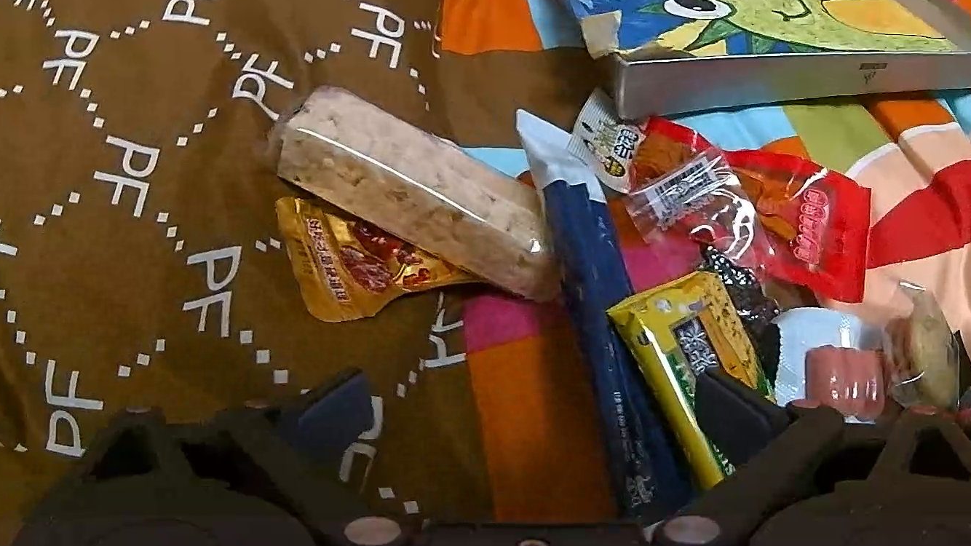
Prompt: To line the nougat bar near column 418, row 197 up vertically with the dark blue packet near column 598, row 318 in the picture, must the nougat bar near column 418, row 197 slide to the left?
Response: No

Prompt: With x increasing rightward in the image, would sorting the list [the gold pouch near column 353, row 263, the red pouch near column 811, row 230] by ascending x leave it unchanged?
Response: Yes

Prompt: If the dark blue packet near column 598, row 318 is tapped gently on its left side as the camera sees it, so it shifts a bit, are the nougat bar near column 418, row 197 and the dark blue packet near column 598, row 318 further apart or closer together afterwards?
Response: Further apart

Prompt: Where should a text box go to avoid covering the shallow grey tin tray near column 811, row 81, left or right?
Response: Left

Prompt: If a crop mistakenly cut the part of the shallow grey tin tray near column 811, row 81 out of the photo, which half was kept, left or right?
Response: Left

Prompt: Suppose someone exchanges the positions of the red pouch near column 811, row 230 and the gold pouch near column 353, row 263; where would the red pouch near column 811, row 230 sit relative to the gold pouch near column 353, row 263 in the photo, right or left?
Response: Left

